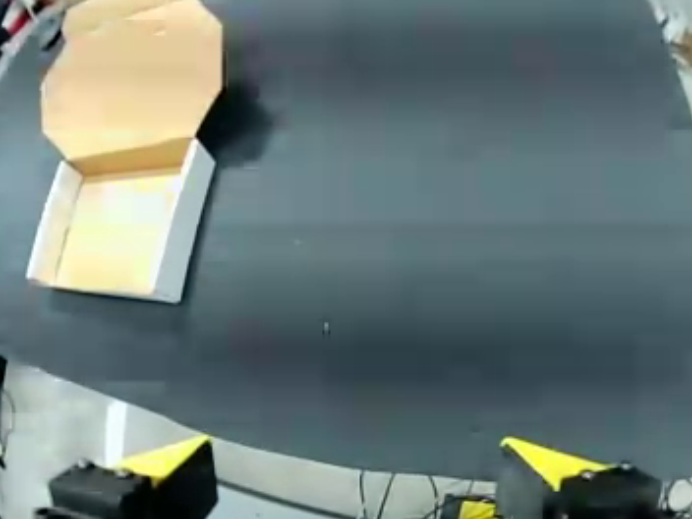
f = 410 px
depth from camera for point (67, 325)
36.9 cm

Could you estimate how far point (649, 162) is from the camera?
30.2 cm

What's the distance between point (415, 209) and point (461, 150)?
6.9 cm

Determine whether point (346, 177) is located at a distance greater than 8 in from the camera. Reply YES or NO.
YES

